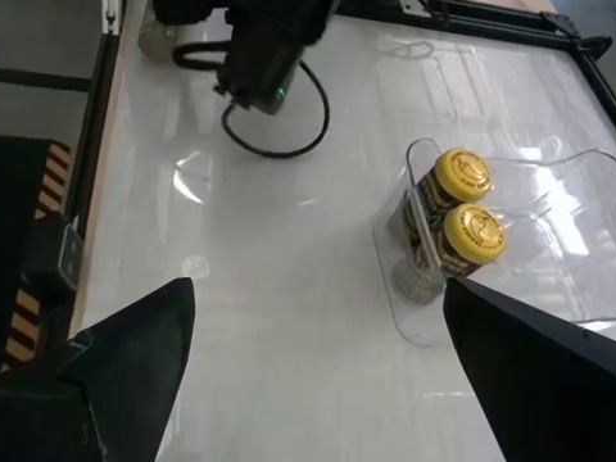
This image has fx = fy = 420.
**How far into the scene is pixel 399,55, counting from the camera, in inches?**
24.3

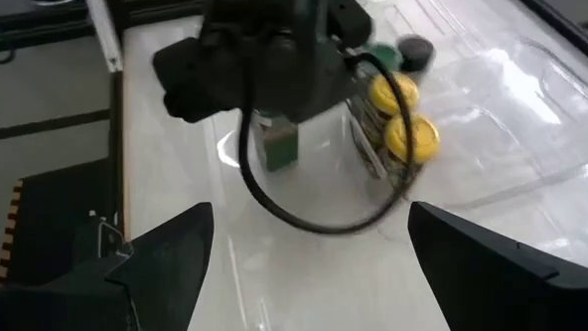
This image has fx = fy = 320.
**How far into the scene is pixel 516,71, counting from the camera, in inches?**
20.2

